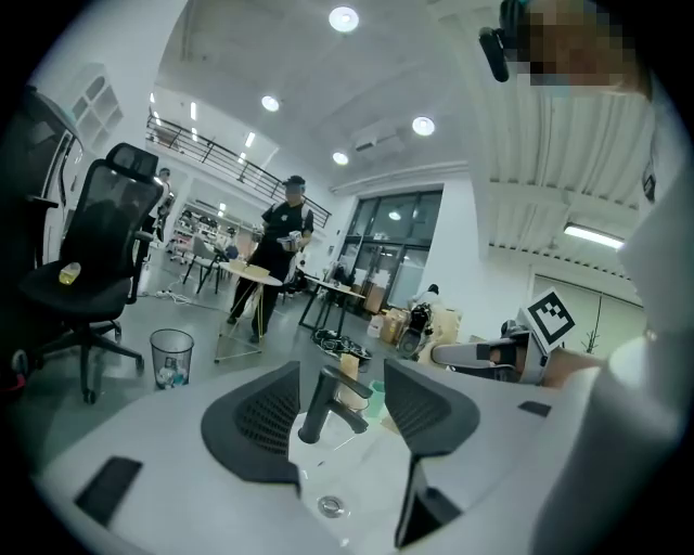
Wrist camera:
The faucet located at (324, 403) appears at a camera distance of 285 millimetres.
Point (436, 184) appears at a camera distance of 4128 millimetres.
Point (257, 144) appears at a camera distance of 4682 millimetres.
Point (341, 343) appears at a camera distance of 1957 millimetres.
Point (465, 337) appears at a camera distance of 2875 millimetres.
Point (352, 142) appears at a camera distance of 4546 millimetres.
